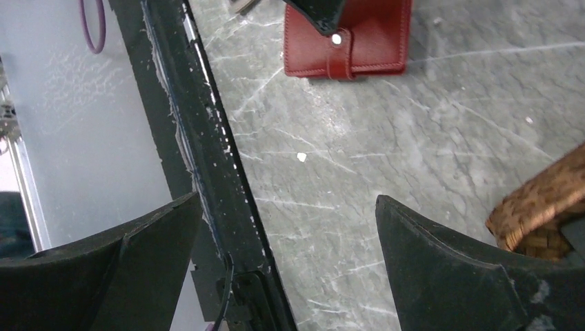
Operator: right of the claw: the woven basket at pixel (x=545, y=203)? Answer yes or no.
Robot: Yes.
